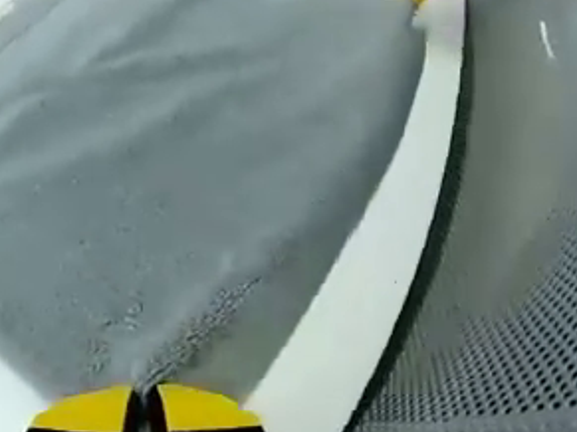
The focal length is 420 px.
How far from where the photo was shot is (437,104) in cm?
24.9

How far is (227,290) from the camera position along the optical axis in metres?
0.17

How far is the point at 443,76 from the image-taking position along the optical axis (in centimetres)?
26.7

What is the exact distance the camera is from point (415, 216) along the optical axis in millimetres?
200

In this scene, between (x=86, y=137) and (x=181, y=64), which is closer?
(x=86, y=137)

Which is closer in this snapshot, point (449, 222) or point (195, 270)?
point (195, 270)

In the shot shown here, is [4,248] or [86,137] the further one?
[86,137]

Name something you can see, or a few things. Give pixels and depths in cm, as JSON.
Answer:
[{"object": "grey terry towel", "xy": [133, 161], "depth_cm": 19.9}]

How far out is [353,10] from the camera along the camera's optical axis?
30.3 centimetres

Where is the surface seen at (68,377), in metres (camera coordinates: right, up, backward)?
(-0.081, -0.065, -0.138)

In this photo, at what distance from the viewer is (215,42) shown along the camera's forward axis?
10.39 inches

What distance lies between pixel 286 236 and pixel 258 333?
4.5 centimetres

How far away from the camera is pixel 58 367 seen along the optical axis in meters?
0.14

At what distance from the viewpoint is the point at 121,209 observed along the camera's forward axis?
18.3cm

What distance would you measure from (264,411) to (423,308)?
0.260ft

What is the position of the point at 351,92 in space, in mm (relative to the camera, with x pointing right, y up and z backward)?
(41, 72, -244)

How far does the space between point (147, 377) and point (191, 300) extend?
3.7cm
